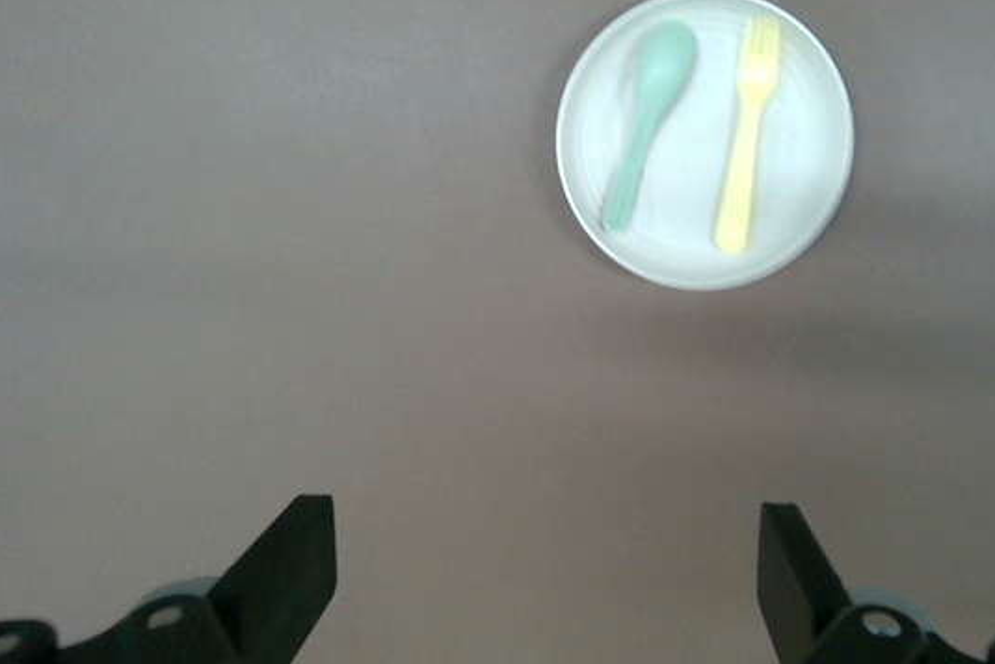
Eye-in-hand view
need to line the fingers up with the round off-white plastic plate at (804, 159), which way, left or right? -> Right.
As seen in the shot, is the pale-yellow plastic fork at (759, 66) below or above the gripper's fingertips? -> Above.
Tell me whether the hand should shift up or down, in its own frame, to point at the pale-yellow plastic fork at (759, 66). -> Up.
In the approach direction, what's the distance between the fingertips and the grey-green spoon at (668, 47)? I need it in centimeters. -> Approx. 33.4 cm.
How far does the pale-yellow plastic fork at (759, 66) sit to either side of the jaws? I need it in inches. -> 4.8 in right.
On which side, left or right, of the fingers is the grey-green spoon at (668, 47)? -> Right.
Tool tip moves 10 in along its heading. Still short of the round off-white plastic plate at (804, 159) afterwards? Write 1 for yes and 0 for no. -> 1
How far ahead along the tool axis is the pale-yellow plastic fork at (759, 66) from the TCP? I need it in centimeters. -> Approx. 34.3 cm.
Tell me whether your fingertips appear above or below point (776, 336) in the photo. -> Below.
